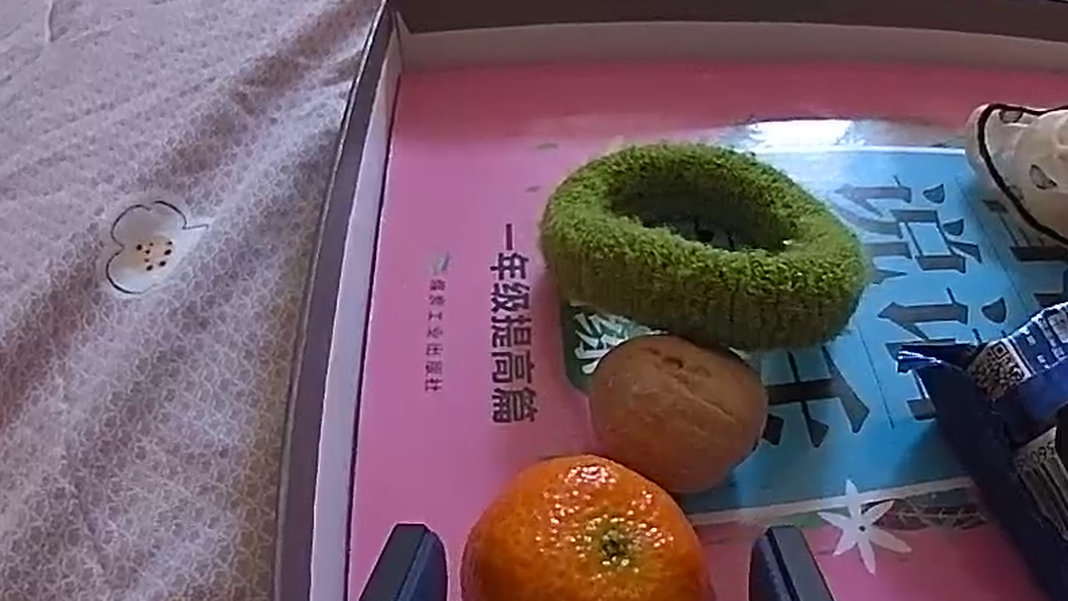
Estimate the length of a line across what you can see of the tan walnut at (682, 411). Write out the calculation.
Physical size ~ 3.4 cm
Edges: (598, 362), (751, 452)
Size in pixels = sqrt((751 - 598)**2 + (452 - 362)**2) = 178 px
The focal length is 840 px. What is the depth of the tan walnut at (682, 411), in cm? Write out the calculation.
Depth = focal length * physical size / size in pixels = 840 * 3.4 / 178 = 16.0 cm
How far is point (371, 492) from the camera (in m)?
0.166
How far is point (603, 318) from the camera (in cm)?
19.8
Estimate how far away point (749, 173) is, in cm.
20.2
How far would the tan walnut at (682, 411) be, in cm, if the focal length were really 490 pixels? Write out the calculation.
Depth = focal length * physical size / size in pixels = 490 * 3.4 / 178 = 9.4 cm
